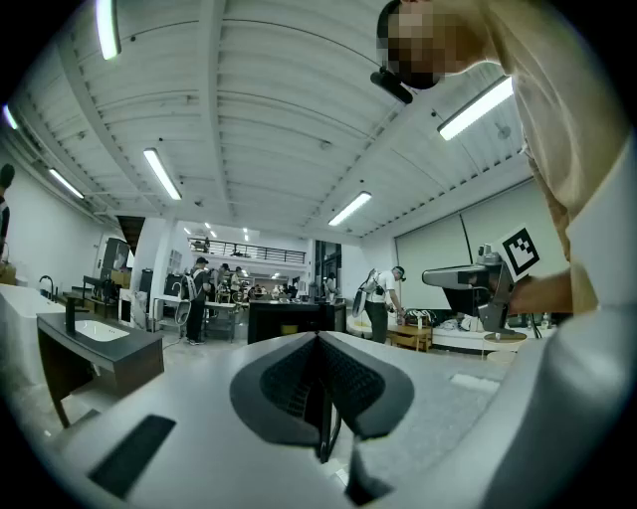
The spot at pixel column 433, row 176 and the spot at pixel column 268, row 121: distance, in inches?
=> The distance is about 104.1 in.
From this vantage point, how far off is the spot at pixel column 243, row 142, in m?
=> Its depth is about 1.606 m.
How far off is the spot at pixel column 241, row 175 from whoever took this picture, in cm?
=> Close to 218.9 cm.
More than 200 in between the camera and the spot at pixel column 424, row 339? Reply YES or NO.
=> NO
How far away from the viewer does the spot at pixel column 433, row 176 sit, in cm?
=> The depth is 205.4 cm.
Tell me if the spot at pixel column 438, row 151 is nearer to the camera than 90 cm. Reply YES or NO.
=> NO
